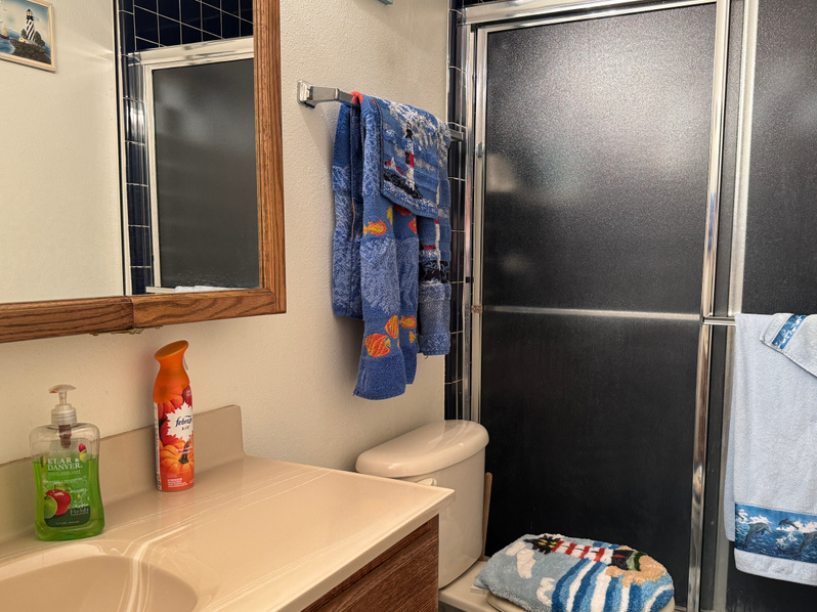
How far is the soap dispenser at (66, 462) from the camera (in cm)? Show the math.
Edge pixels: (62, 384), (70, 540)
Real span: about 19.3 cm
Span in the image = sqrt((70 - 62)^2 + (540 - 384)^2) = 156 px
Focal length: about 720 px
Depth = focal length * real span / span in the image = 720 * 19.3 / 156 = 89.1 cm
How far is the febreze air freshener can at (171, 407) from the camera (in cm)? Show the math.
Edge pixels: (171, 343), (175, 491)
Real span: about 21.9 cm
Span in the image = sqrt((175 - 171)^2 + (491 - 343)^2) = 148 px
Depth = focal length * real span / span in the image = 720 * 21.9 / 148 = 106.5 cm
